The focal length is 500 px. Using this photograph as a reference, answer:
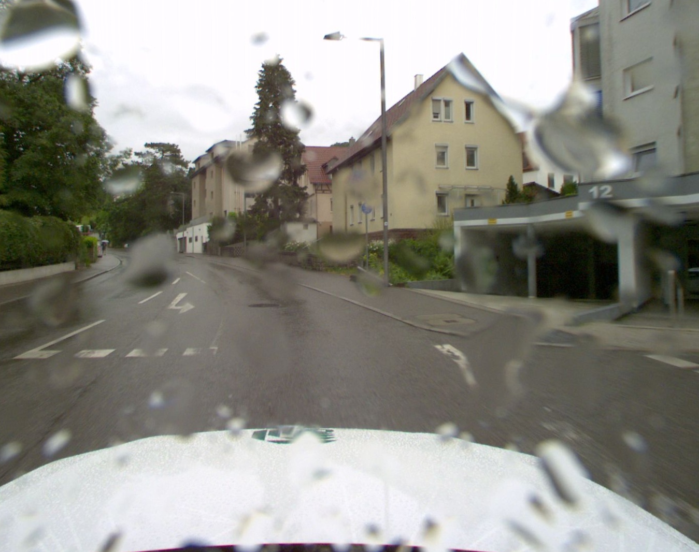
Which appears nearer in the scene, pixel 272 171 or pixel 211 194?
pixel 272 171

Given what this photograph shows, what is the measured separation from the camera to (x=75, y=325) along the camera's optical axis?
940 centimetres

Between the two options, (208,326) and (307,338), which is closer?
(307,338)

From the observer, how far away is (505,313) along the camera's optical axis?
412 inches

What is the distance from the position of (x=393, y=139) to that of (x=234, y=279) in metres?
14.1

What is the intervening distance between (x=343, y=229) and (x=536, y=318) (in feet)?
97.6

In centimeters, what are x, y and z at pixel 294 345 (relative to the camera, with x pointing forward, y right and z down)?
(749, -87, 101)

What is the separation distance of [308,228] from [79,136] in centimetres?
1973

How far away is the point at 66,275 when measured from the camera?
22.8m

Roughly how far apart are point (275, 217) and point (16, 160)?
784 inches

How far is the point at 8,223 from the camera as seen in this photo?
1573 centimetres

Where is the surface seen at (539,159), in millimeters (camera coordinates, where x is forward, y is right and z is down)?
(62838, 22241, -13895)

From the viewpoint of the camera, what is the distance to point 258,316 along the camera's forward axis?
10417 millimetres

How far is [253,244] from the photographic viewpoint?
1624 inches

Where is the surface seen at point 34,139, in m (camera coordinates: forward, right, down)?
(23.42, -16.13, -6.84)

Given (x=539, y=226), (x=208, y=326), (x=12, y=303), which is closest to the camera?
(x=208, y=326)

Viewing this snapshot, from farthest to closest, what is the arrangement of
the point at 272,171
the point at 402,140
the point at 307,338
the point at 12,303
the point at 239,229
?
the point at 239,229
the point at 272,171
the point at 402,140
the point at 12,303
the point at 307,338

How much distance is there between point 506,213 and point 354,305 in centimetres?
811

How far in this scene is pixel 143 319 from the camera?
10.2 metres

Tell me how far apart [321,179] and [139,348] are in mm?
42375

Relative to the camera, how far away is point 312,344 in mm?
7559

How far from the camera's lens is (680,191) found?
12.6 meters

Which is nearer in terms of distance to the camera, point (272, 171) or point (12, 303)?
point (12, 303)
